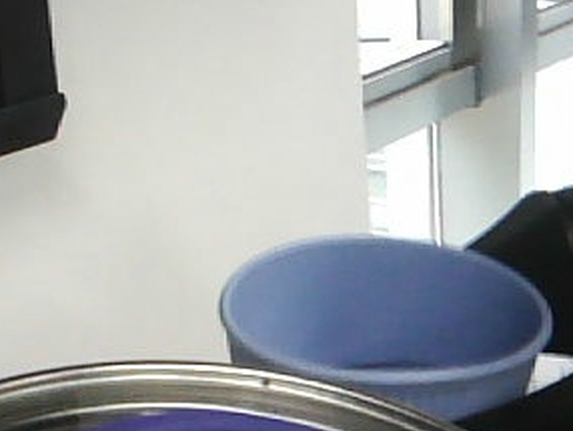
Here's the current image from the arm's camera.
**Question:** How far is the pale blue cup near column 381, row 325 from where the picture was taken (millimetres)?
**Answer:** 310 millimetres

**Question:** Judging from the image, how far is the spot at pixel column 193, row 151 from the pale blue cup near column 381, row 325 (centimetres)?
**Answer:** 37.2 centimetres

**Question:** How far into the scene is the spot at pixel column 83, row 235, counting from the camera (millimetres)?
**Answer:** 589 millimetres

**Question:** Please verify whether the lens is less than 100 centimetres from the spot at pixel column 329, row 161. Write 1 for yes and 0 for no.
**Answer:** 1

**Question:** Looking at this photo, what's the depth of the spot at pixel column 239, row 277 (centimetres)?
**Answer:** 28.7 centimetres

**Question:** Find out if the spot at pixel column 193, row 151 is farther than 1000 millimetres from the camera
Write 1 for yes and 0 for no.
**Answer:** 0

